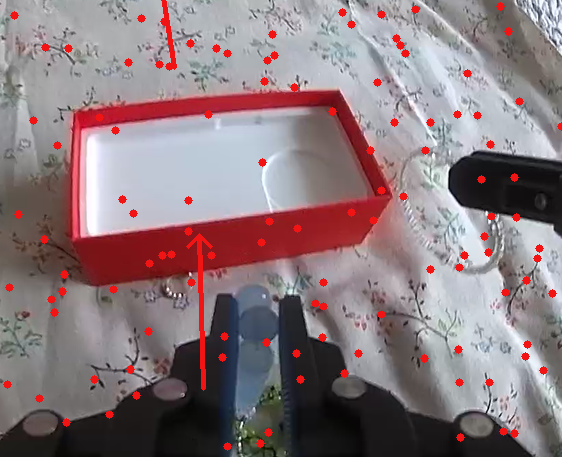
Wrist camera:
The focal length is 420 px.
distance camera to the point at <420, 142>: 13.4 inches.
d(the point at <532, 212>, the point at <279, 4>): 14.5 inches.
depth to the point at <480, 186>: 5.3 inches.
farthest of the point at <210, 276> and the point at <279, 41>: The point at <279, 41>.
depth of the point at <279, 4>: 15.5 inches.
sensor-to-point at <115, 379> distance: 8.1 inches.
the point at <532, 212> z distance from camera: 4.7 inches.
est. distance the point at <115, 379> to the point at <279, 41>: 12.9 inches.
